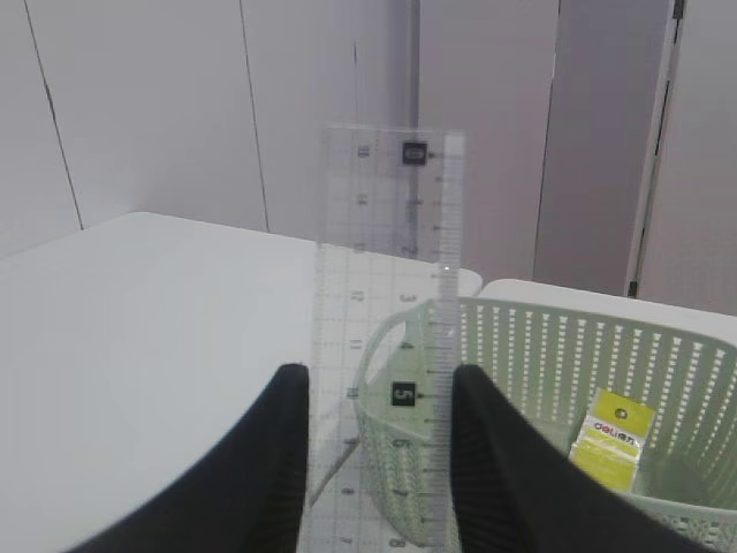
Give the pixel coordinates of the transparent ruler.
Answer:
(387, 229)

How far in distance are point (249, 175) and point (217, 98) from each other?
0.561ft

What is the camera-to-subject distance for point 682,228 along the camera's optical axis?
1533 millimetres

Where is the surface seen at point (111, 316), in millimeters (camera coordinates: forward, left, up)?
(596, 270, -62)

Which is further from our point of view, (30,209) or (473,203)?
(473,203)

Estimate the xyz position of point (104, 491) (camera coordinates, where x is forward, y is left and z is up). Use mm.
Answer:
(375, 174, -154)

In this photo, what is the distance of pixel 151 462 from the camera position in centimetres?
39.8

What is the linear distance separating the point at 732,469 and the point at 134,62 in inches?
34.74

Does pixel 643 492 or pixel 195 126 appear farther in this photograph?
pixel 195 126

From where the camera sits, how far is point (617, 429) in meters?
0.378

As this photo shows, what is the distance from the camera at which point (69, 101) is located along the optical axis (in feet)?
2.592

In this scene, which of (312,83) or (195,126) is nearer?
(195,126)

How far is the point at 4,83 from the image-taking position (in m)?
0.712

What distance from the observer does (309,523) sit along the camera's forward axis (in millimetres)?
116

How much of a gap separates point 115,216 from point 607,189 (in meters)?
1.298

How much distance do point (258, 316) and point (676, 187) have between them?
4.360 ft

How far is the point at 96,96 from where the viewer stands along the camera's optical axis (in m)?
0.822

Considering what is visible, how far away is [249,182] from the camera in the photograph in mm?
1142
